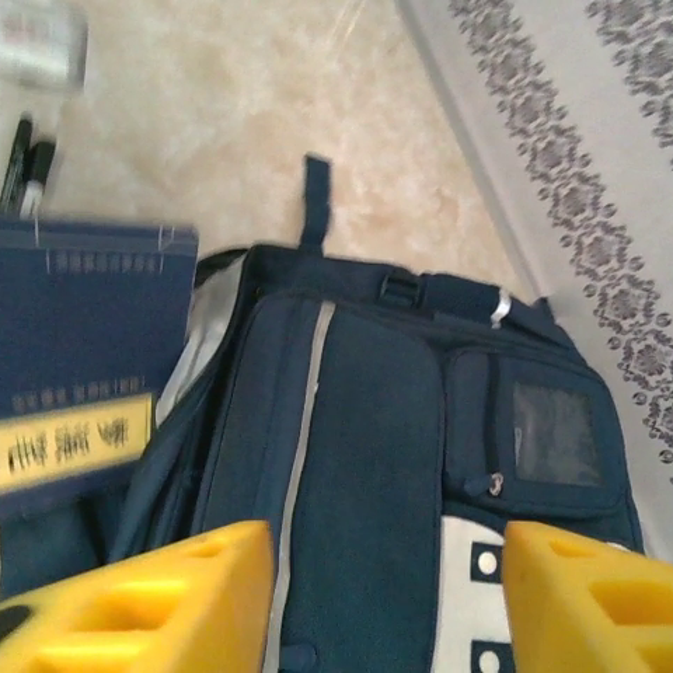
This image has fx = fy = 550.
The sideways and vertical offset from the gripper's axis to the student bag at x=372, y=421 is 0.01 m to the left and 0.13 m down.
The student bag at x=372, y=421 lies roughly 0.26 m from the fingertips.
